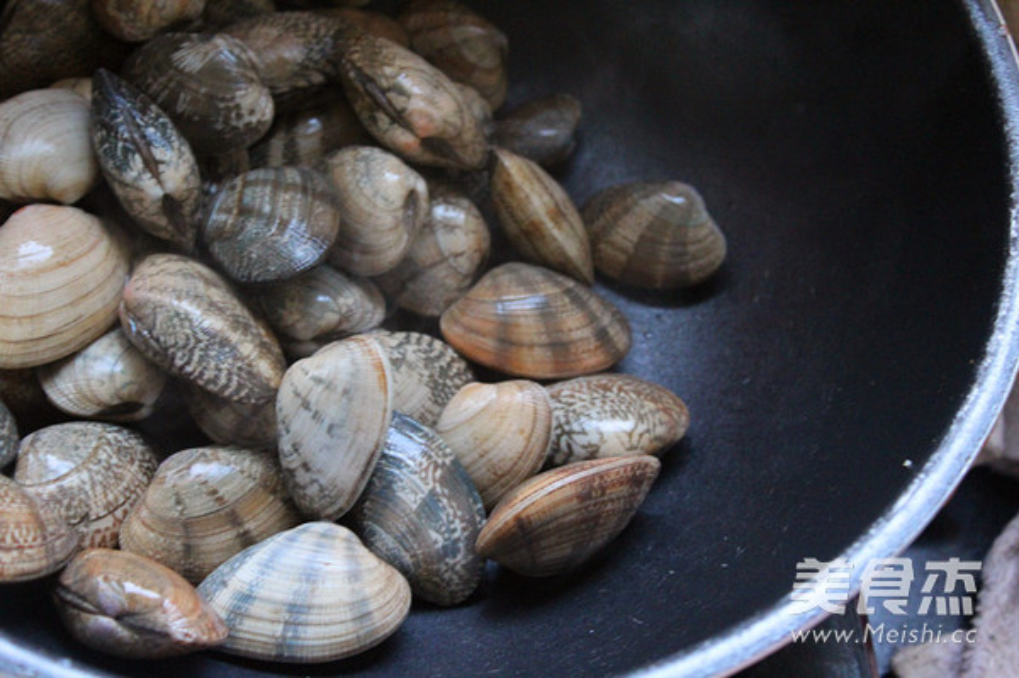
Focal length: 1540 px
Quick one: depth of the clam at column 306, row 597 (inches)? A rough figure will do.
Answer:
11 inches or so.
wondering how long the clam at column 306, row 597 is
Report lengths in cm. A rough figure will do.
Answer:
That's around 4 centimeters.
